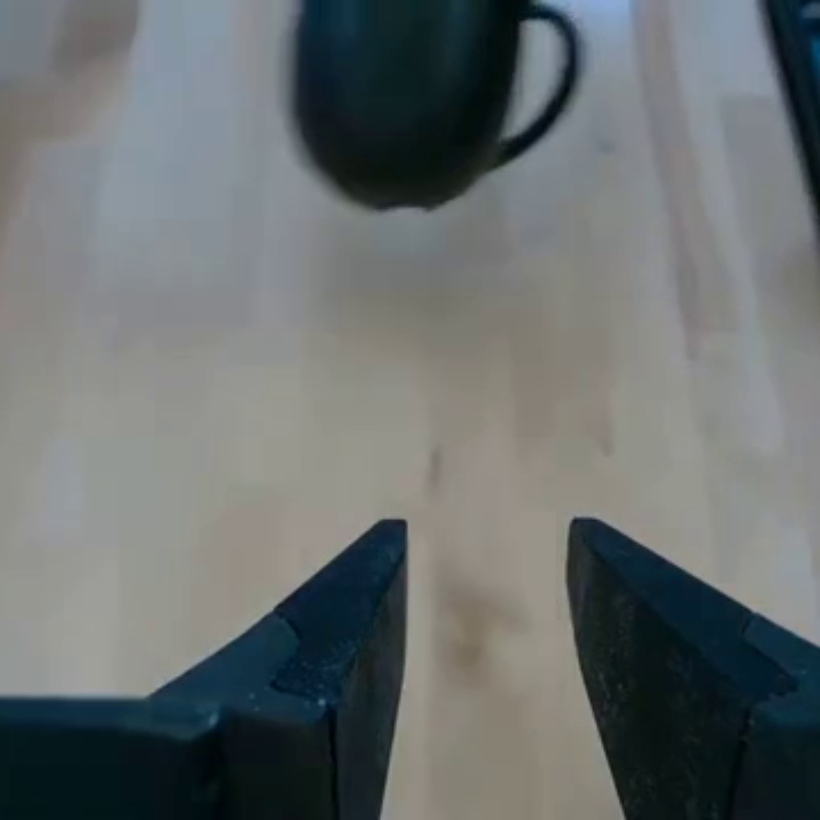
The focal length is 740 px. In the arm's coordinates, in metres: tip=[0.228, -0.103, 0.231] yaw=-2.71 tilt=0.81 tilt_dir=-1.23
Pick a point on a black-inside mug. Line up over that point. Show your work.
Black-inside mug: at (402, 60)
Where the gripper would land: (390, 702)
Error right in the image ≈ -0.007 m
Error up in the image ≈ 0.222 m
Image right, in the arm's axes = (cos(yaw), sin(yaw)) = (cos(-2.71), sin(-2.71)) = (-0.908, -0.418)
Image up, in the arm's axes = (-sin(yaw), cos(yaw)) = (0.418, -0.908)
Move = error right × image right + error up × image up = -0.007 × (-0.908, -0.418) + 0.222 × (0.418, -0.908) = (0.099, -0.199) m
Target = tip + move = (0.228, -0.103) + (0.099, -0.199) = (0.327, -0.302) m
Distance to move = √(0.099² + (-0.199)²) = 0.222 m
Lined up already (within 0.02 m)? 0.222 ≥ 0.02, so no
